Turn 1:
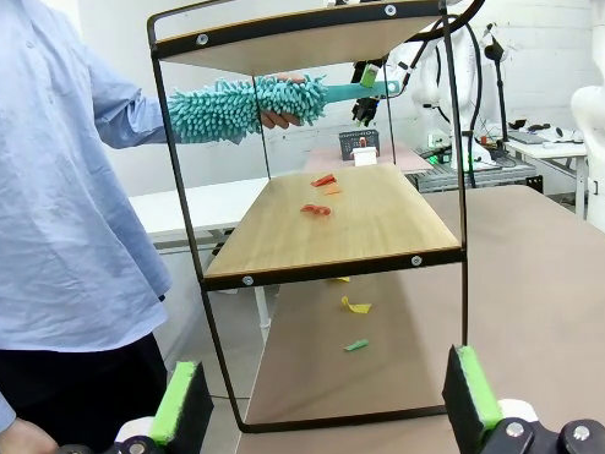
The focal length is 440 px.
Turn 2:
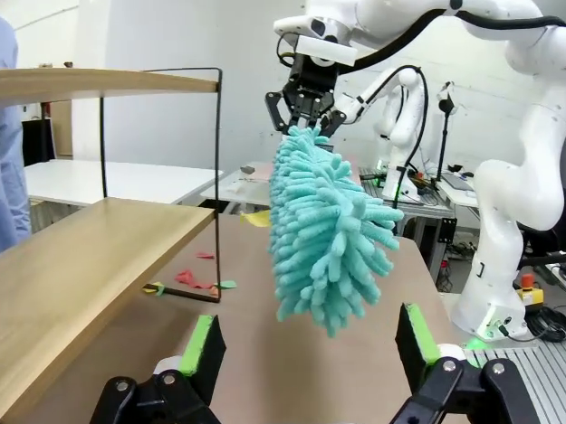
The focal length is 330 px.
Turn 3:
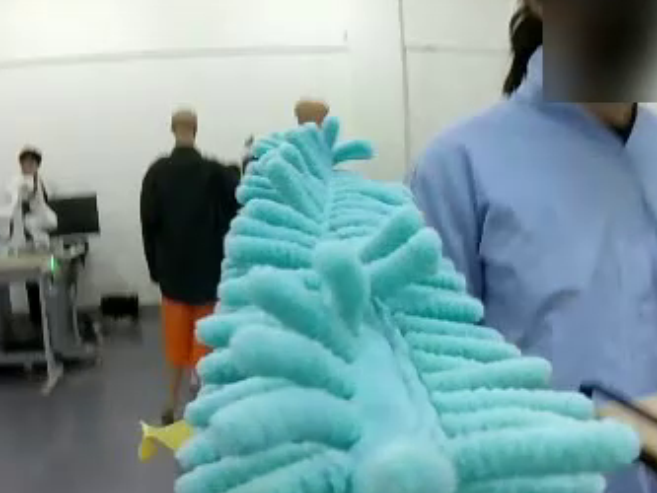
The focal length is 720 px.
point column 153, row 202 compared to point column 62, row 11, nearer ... Point column 153, row 202.
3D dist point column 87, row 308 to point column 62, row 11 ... 244.4 cm.
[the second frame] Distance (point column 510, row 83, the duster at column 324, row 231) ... 383.1 cm.
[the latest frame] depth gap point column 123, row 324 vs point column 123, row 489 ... 274.2 cm.
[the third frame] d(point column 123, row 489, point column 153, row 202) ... 129.6 cm.
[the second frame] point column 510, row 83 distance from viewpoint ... 276.6 cm.
